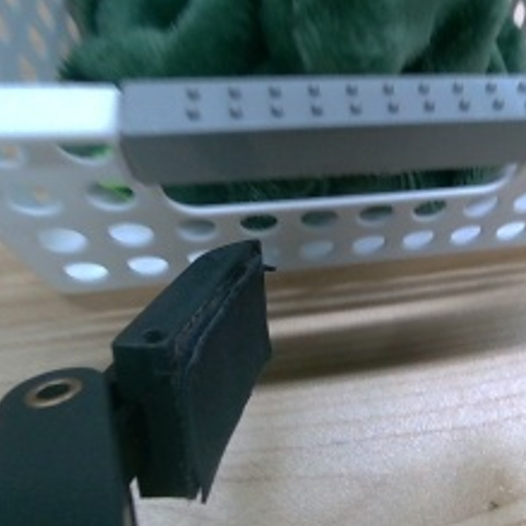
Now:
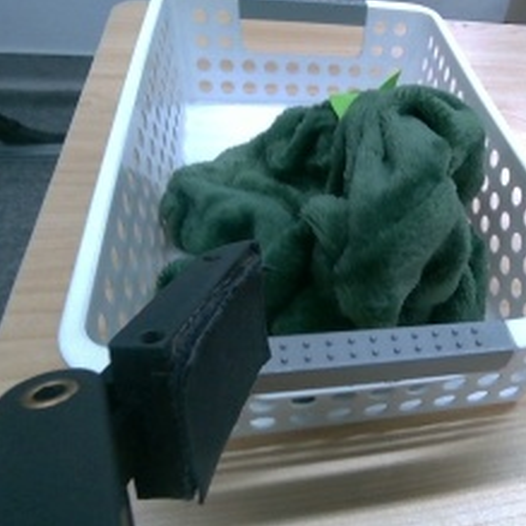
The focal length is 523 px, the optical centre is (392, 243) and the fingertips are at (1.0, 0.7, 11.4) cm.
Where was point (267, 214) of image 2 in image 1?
out of view
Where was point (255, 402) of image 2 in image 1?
[188, 227]
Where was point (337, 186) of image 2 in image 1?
out of view
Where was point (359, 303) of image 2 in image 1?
[332, 49]
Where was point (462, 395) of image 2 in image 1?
[490, 226]
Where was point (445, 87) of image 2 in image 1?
out of view
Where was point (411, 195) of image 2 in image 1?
out of view
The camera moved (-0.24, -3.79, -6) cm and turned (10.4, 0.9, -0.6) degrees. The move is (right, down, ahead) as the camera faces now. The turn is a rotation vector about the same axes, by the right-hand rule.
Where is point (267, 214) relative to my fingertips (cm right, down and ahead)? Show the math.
In image 1: out of view, so can't triangulate
Depth by eye ≈ 22.5 cm
Right of the camera = (x − centre x) × depth ÷ focal length = (267 − 392) × 22.5 ÷ 523 = -5.4 cm
Down from the camera = (y − centre y) × depth ÷ focal length = (214 − 243) × 22.5 ÷ 523 = -1.2 cm
From the fingertips = (right, down, depth) − fingertips = (-5.4, -1.2, 22.5) − (1.0, 0.7, 11.4) = (-6.4, -1.9, 11.1) cm
Would the fingertips close on that exact spot? no
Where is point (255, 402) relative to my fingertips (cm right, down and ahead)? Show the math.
In image 1: (188, 227)
Lens distortion: small
With the camera's turn undone = (188, 227) rotated by (-10.4, -0.9, 0.6) degrees = (176, 321)
Shift in y = 321 − 402 = -81 px
Pixels from centre = 321 − 243 = 78 px
Depth = (focal length × move down − pixels from centre × move ahead) ÷ shift = (523 × (-3.79) − 78 × (-6)) ÷ (-81) = (-1982.17 − (-468)) ÷ (-81) = -1514.17 ÷ (-81) = 18.7 cm
Right of the camera = (x − centre x) × depth ÷ focal length = (255 − 392) × 18.7 ÷ 523 = -4.9 cm
Down from the camera = (y − centre y) × depth ÷ focal length = (402 − 243) × 18.7 ÷ 523 = 5.7 cm
From the fingertips = (right, down, depth) − fingertips = (-4.9, 5.7, 18.7) − (1.0, 0.7, 11.4) = (-5.9, 5.0, 7.3) cm
Would the fingertips close on that exact spot? no
